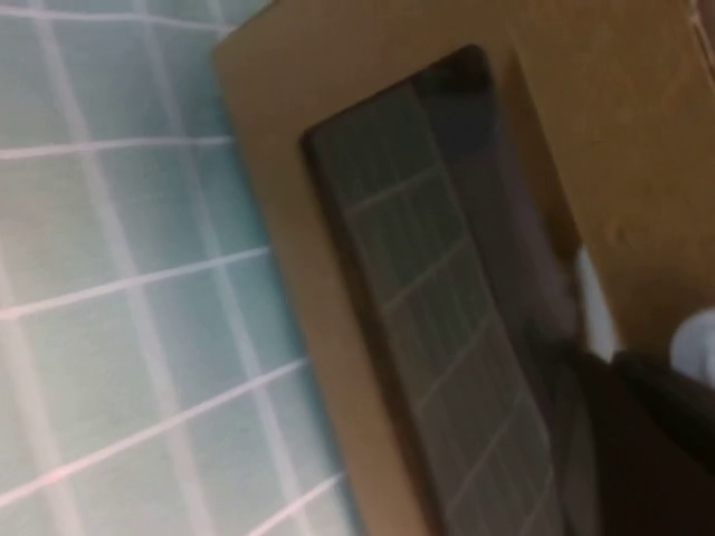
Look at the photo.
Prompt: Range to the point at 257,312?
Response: 284 mm.

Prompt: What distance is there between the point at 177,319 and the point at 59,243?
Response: 50 mm.

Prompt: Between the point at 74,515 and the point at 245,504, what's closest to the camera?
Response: The point at 74,515.

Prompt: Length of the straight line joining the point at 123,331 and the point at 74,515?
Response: 61 mm.

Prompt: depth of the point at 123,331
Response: 235 mm.

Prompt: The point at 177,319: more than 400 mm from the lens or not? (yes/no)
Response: No.

